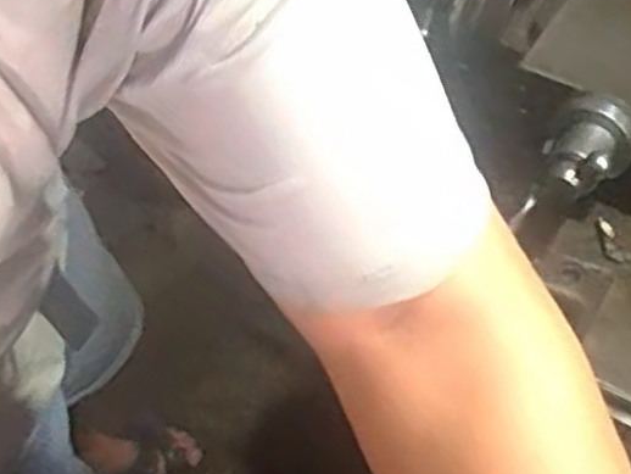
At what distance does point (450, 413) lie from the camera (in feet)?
1.01

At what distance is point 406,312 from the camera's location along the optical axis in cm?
31.1

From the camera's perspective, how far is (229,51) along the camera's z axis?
263 millimetres

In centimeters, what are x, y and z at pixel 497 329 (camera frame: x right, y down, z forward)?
(6.2, 3.2, 30.3)

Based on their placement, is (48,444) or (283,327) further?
(283,327)

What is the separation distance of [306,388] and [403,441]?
1.25 metres

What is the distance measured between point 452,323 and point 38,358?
468 mm

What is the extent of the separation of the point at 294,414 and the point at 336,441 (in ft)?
0.28

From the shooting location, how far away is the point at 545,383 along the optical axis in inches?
11.96

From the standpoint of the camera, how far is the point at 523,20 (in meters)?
0.87

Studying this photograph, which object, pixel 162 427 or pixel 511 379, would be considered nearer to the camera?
pixel 511 379

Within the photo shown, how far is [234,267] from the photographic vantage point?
1.60m

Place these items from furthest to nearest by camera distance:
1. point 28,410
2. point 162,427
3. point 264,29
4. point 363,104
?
point 162,427 > point 28,410 > point 363,104 > point 264,29

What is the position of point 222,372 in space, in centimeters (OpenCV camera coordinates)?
(-16.1, 23.5, 157.1)

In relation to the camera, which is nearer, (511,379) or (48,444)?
(511,379)

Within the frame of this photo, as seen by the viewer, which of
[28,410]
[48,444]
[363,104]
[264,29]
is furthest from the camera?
[48,444]

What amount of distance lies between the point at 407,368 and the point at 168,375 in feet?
4.26

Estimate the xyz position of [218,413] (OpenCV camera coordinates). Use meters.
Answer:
(-0.165, 0.304, 1.552)

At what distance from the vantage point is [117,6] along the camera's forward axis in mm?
268

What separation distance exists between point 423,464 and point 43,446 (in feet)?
1.68

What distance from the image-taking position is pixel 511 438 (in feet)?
0.97

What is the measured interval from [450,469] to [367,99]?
5.18 inches

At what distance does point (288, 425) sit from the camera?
153.9 centimetres
